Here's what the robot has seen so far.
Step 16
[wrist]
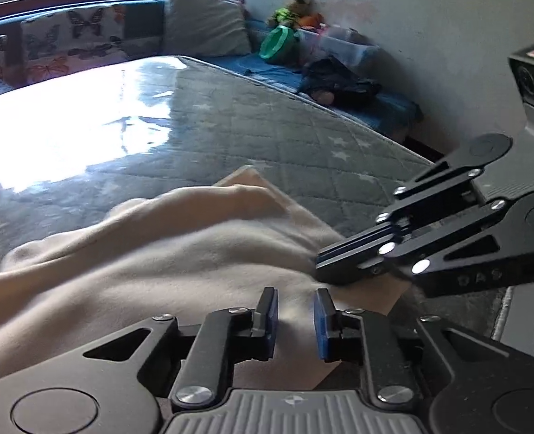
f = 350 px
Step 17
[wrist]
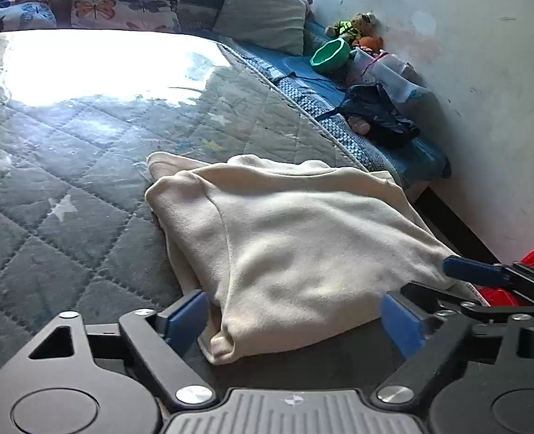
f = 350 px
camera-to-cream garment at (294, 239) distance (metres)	0.23
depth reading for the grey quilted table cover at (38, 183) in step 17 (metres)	0.21
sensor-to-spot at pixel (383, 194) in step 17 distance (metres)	0.34
